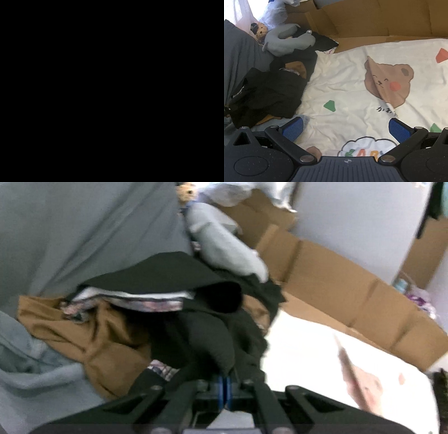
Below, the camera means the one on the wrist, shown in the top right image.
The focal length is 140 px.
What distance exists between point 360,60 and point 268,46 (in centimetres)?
46.3

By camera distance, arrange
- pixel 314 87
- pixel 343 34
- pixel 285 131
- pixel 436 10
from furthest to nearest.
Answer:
pixel 343 34
pixel 314 87
pixel 436 10
pixel 285 131

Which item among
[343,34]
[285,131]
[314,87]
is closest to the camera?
[285,131]

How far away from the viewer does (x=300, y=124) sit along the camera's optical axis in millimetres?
127

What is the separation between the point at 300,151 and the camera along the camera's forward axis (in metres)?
0.065

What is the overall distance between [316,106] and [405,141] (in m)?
0.449

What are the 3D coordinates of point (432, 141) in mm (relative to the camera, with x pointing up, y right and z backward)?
(-36, 65, -72)

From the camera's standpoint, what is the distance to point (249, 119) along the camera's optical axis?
0.454 meters

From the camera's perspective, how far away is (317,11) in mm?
621

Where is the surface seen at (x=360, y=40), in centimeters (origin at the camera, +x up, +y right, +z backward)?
(25.0, 11.9, -64.3)

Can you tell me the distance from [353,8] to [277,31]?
0.429 m

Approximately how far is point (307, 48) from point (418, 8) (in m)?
0.523

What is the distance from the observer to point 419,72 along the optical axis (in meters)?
0.380

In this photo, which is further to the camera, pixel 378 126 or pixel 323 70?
pixel 323 70

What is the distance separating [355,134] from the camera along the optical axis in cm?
37.6

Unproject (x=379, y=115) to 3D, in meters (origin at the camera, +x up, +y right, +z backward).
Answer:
(-0.072, 0.124, -0.374)

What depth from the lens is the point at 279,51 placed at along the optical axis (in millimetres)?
605

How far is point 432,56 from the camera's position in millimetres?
382

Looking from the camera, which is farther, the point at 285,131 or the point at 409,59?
the point at 409,59

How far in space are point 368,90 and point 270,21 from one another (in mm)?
686

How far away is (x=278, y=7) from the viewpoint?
0.621 metres

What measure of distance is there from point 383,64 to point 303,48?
0.392 metres

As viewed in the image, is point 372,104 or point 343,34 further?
point 343,34
